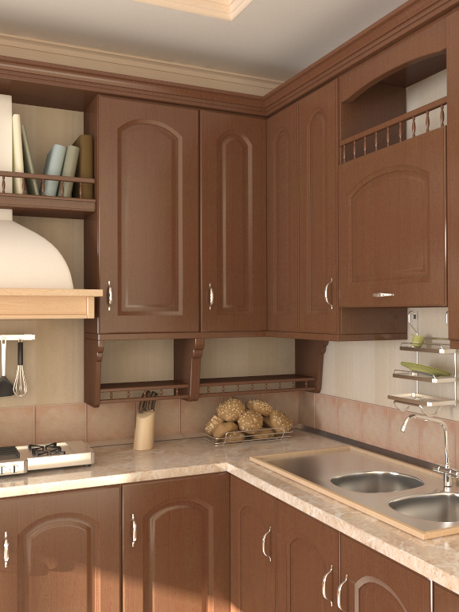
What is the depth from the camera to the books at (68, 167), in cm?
281.0
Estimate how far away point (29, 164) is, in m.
2.72
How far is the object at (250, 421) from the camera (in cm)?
306.2
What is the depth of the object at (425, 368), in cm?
243.1
